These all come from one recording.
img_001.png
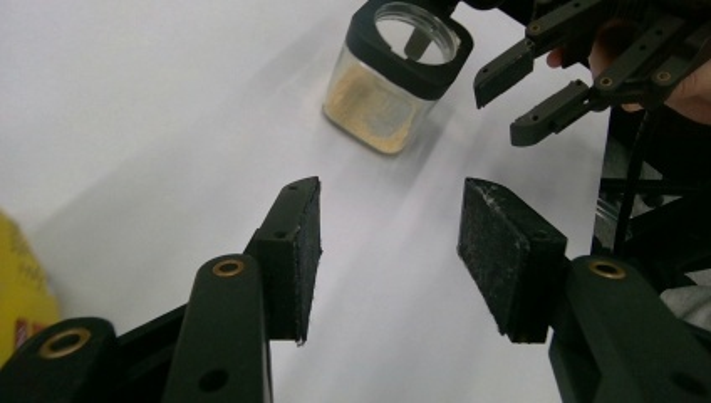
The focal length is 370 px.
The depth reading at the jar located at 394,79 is 22.1 centimetres.
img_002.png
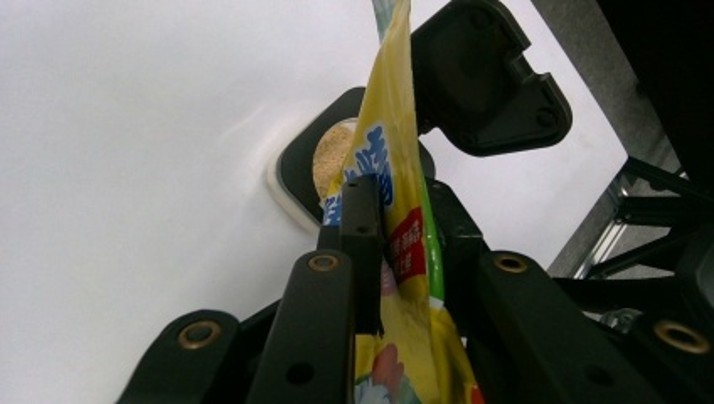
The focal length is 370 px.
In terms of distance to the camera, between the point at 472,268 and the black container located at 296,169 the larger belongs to the black container located at 296,169.
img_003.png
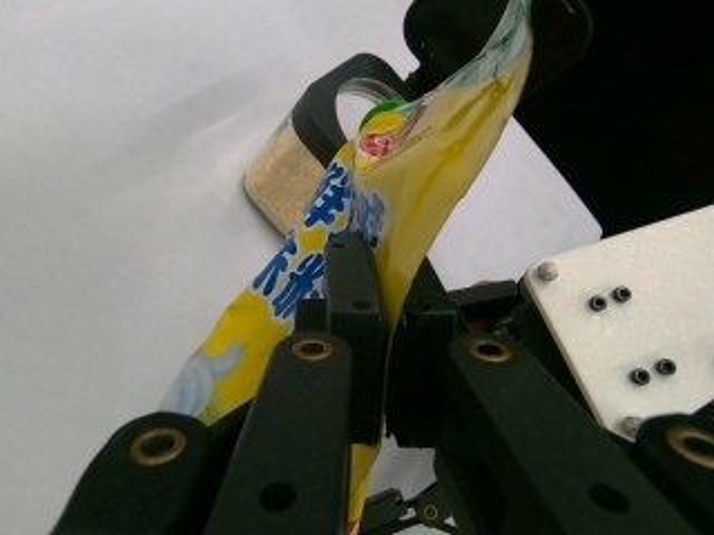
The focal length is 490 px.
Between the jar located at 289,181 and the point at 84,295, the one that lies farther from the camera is the jar located at 289,181.
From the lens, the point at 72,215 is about 21.9 centimetres away.
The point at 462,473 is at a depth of 7.5 centimetres.
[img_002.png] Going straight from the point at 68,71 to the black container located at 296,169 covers 15.8 centimetres.
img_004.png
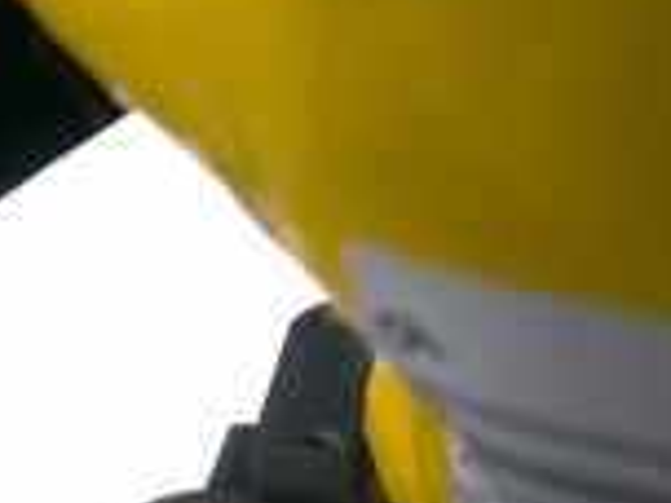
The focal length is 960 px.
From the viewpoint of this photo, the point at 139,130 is 43.9 centimetres away.
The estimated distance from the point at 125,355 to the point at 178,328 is 2.1 centimetres.
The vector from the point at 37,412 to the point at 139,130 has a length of 15.3 centimetres.
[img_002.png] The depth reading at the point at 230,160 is 25.0 centimetres.
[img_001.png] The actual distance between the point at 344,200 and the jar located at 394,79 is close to 8.7 centimetres.
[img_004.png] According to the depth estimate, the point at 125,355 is 33.4 centimetres from the camera.
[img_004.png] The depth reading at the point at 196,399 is 30.2 centimetres.
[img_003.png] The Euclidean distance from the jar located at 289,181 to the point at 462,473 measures 19.7 centimetres.
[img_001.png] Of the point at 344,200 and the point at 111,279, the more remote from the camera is the point at 344,200.
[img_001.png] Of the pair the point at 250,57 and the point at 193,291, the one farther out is the point at 250,57.
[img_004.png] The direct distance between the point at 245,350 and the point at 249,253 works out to 4.6 centimetres.
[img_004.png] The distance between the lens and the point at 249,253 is 34.3 centimetres.
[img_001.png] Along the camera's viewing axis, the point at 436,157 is 30.0 centimetres out.
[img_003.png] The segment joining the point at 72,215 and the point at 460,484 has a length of 21.7 centimetres.
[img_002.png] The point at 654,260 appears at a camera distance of 116.9 centimetres.
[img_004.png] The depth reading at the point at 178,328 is 33.1 centimetres.
